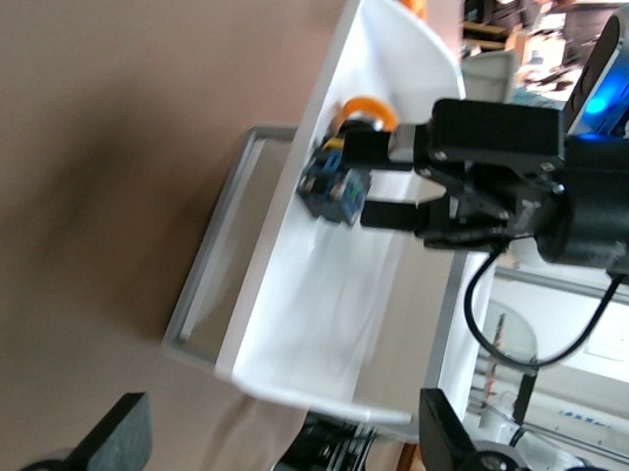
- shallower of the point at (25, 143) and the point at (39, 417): point at (25, 143)
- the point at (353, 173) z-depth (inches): 10.7
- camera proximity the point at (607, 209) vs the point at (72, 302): point at (607, 209)
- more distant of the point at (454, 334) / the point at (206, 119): point at (206, 119)
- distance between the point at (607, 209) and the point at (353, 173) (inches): 5.4
